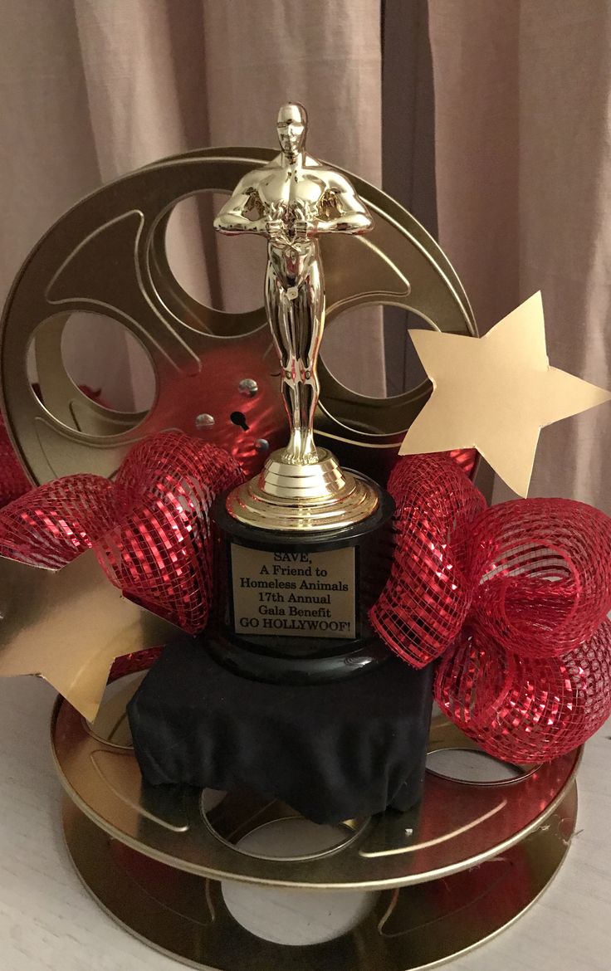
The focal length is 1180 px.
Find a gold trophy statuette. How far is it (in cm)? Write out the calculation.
Pixel: (296, 327)
Edge pixels: (290, 103), (302, 529)
Size in pixels = sqrt((302 - 290)**2 + (529 - 103)**2) = 426 px
Real size ~ 20.5 cm
Depth = focal length * real size / size in pixels = 1180 * 20.5 / 426 = 56.8 cm
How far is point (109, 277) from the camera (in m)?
0.654
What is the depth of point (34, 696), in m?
0.735
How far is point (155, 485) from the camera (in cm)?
59.3
